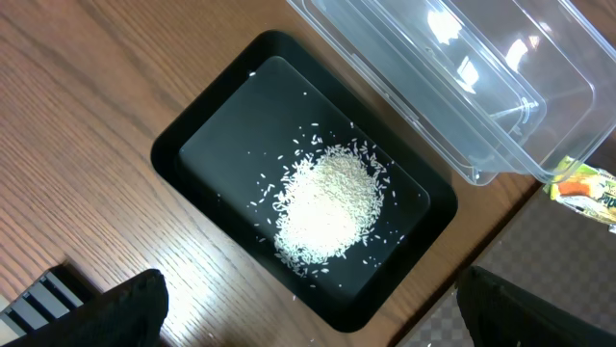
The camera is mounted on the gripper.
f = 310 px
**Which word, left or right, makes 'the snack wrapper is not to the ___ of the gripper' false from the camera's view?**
right

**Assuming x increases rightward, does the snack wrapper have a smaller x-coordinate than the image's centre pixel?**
no

